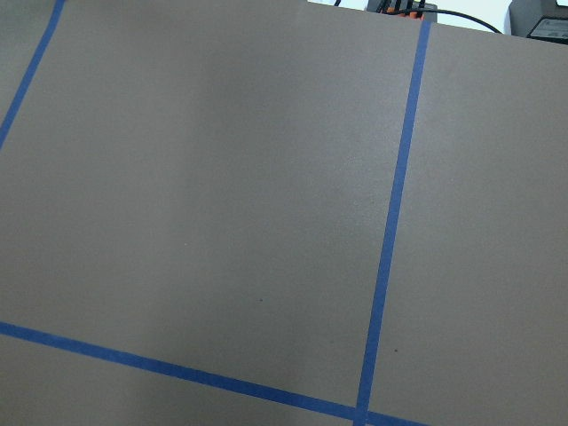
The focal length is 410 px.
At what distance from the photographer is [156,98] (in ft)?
1.390

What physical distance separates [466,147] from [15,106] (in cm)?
46.2

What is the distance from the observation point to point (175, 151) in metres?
0.407

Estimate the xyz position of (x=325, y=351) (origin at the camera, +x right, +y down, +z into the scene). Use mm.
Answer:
(35, 121, 353)

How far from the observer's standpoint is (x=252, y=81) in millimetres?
429

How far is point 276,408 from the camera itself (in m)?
0.341

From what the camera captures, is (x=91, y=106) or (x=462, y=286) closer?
(x=462, y=286)

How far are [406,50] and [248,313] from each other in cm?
31.7

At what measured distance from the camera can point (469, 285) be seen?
1.204ft

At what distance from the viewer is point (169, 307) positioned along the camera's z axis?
36.5 centimetres

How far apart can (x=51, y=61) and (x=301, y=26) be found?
0.893 ft

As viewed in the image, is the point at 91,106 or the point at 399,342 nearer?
the point at 399,342

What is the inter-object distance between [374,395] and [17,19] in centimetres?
53.7

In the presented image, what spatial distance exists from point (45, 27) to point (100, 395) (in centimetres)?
38.9

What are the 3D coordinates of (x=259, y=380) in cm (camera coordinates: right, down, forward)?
(-2.1, 14.3, 34.7)

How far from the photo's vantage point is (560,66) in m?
0.428

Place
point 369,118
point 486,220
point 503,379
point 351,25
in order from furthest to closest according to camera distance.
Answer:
point 351,25 > point 369,118 > point 486,220 > point 503,379

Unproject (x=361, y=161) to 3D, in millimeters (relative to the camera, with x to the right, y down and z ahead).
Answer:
(76, -49, 402)

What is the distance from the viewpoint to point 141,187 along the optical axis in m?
0.397

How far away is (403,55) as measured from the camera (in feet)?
1.426

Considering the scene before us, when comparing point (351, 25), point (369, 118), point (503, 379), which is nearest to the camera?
point (503, 379)

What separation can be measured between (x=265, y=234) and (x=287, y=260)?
0.031m

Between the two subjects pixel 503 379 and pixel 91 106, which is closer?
pixel 503 379
